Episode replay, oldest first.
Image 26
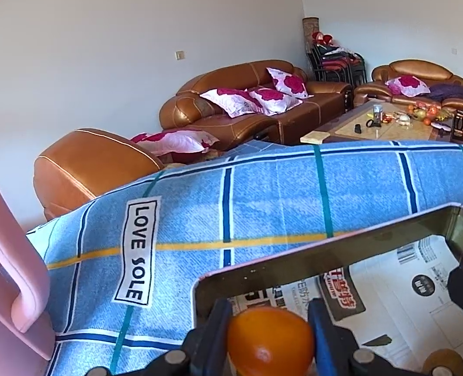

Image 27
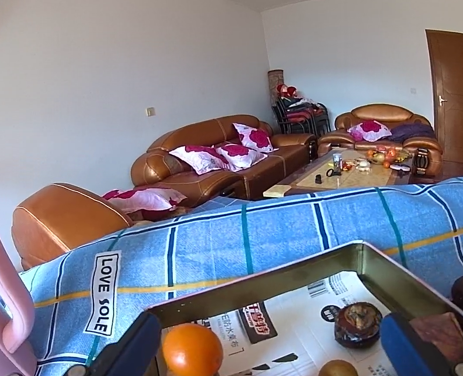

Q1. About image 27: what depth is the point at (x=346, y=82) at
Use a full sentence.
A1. The camera is separated from the point at (x=346, y=82) by 3.59 m.

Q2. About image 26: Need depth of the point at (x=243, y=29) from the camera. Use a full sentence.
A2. Seen from the camera, the point at (x=243, y=29) lies at a depth of 2.78 m.

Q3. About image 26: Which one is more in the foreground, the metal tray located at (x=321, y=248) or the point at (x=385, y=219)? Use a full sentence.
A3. Of the metal tray located at (x=321, y=248) and the point at (x=385, y=219), the one in front from the camera's view is the metal tray located at (x=321, y=248).

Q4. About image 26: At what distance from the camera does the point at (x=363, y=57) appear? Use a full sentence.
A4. Looking through the camera, the point at (x=363, y=57) is about 3.29 m away.

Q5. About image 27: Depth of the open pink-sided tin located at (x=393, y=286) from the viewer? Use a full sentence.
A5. The camera sees the open pink-sided tin located at (x=393, y=286) at a depth of 0.17 m.

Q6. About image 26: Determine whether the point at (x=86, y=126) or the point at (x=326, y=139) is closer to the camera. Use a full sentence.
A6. The nearer to the camera, of the point at (x=86, y=126) and the point at (x=326, y=139), is the point at (x=326, y=139).

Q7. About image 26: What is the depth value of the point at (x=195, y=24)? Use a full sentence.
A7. The estimated depth of the point at (x=195, y=24) from the camera is 2.35 m.

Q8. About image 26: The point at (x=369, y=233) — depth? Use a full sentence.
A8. The point at (x=369, y=233) appears at a camera distance of 0.15 m.

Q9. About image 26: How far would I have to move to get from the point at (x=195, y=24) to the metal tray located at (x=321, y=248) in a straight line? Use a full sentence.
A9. The distance from the point at (x=195, y=24) to the metal tray located at (x=321, y=248) is 2.84 m.

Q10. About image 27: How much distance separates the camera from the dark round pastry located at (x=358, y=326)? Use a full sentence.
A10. Looking through the camera, the dark round pastry located at (x=358, y=326) is about 0.15 m away.

